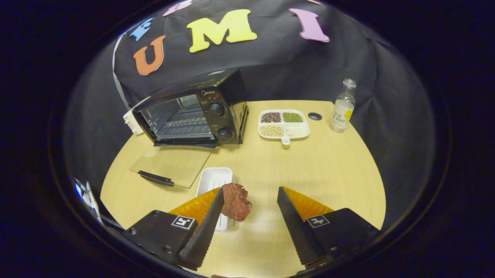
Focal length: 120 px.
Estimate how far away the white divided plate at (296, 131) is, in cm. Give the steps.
Physical span ≈ 16.2 cm
Opposite edges: (257, 127), (309, 127)
Apparent span = 309 − 257 = 52 px
Depth = focal length × physical span / apparent span = 120 × 16.2 / 52 = 37.4 cm
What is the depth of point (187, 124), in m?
0.40
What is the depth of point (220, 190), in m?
0.13
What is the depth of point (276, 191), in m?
0.24
